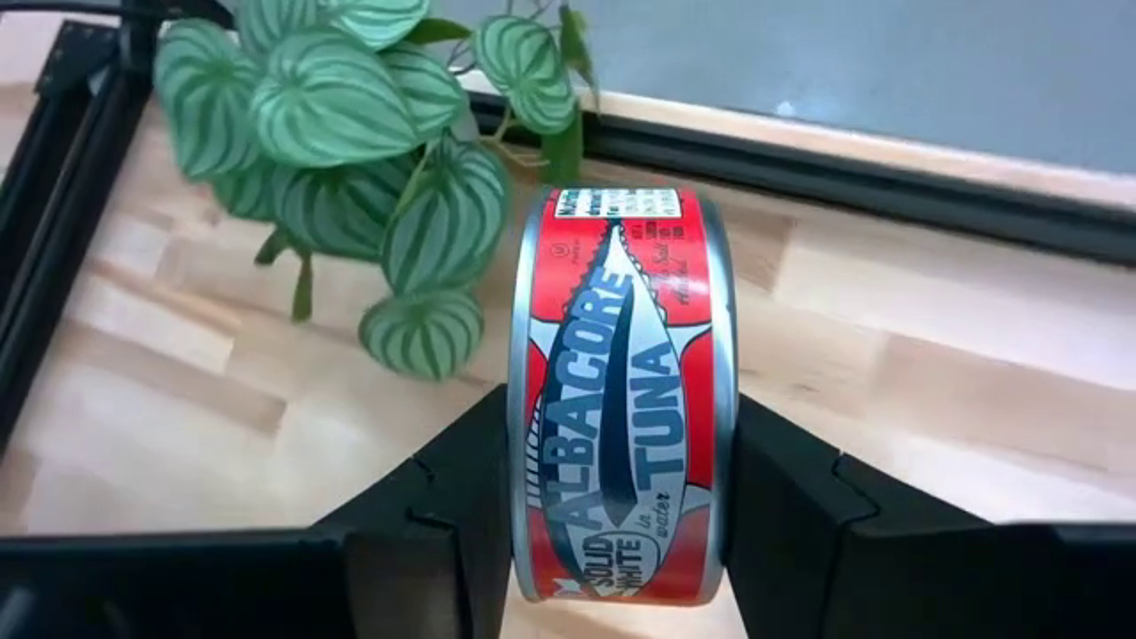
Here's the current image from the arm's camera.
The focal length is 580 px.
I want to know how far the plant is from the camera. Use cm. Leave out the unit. 21.0
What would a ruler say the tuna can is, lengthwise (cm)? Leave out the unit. 7.1
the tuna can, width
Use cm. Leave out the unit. 3.4
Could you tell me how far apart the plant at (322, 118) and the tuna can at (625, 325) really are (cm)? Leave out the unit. 17.6
